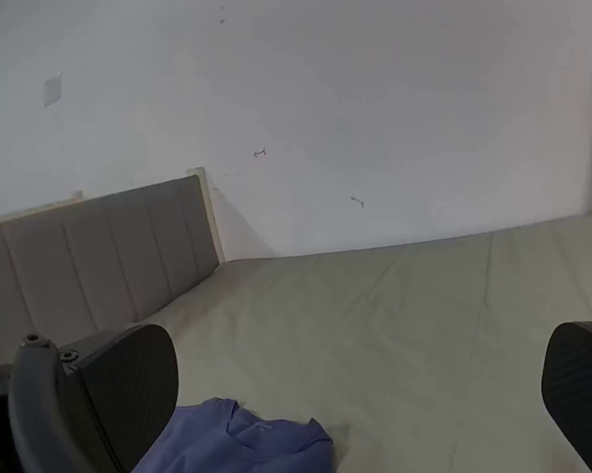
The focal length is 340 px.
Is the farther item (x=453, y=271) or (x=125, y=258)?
(x=125, y=258)

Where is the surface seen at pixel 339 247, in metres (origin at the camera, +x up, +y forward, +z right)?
(-0.041, 1.216, 0.154)

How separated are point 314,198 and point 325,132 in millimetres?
239

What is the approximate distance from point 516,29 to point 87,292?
1493 mm

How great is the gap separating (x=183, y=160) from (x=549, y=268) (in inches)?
52.60

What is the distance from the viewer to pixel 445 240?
3.359 ft

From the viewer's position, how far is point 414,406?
0.427m

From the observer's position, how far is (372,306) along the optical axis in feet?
2.445

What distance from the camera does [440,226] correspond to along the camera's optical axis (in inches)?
42.04

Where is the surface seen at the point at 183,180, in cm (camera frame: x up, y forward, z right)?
(18.8, 119.1, -41.8)

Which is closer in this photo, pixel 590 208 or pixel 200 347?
pixel 200 347

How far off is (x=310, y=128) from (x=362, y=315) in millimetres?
686

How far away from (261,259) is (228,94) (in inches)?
25.20

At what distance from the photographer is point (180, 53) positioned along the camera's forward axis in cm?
121.8

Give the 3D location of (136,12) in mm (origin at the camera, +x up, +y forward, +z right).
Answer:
(985, 1246, -818)

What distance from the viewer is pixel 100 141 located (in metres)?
1.502

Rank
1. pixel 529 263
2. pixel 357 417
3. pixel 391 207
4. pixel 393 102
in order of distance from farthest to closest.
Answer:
pixel 391 207
pixel 393 102
pixel 529 263
pixel 357 417

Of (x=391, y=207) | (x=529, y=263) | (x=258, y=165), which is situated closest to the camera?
(x=529, y=263)

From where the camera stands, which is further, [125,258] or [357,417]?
[125,258]

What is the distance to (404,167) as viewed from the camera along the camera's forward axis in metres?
1.050

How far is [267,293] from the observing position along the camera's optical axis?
96.5 cm

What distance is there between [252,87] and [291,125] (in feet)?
0.712

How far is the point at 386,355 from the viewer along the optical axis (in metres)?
0.562
